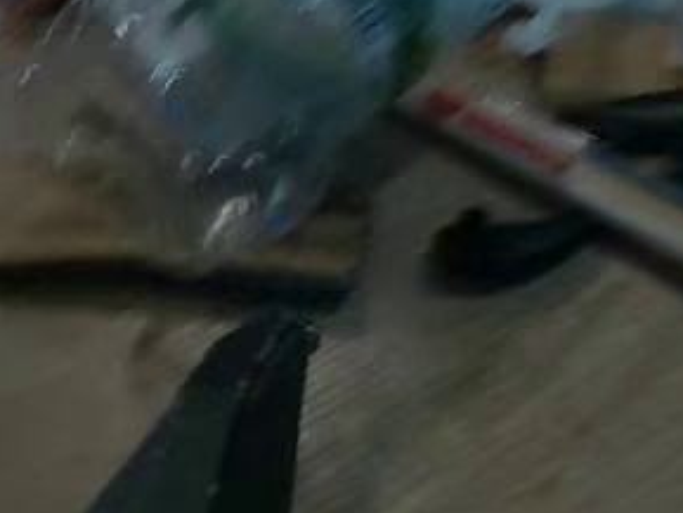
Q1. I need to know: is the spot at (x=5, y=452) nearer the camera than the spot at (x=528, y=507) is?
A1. Nope.

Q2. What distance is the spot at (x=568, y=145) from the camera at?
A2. 28.6 centimeters, roughly.

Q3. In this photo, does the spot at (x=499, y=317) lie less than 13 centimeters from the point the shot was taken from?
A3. Nope.

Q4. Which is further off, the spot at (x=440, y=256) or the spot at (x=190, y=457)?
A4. My answer is the spot at (x=440, y=256).

